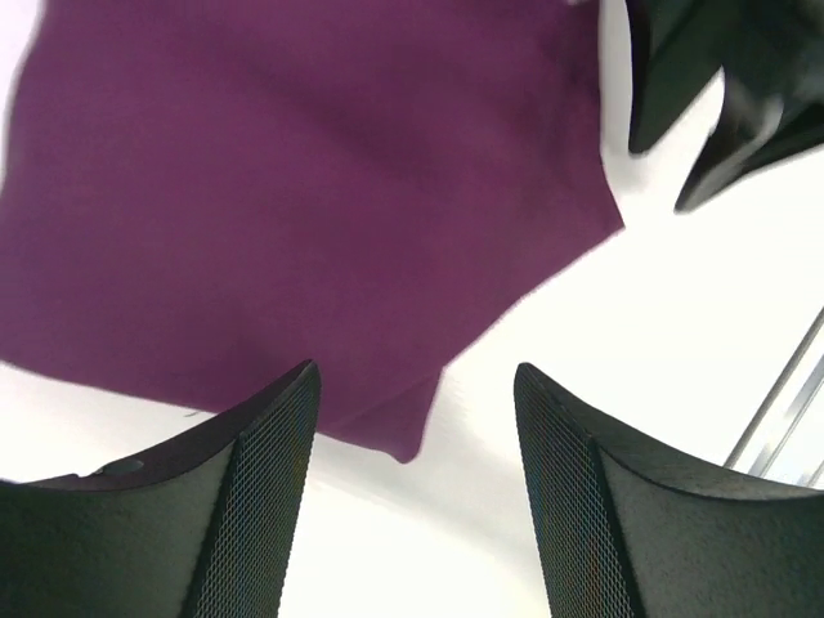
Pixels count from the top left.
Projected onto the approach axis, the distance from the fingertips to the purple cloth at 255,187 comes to 11.0 cm.
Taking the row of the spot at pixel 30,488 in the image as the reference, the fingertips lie above it.
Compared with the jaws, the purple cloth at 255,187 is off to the left.
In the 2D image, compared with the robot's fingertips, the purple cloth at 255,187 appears higher.
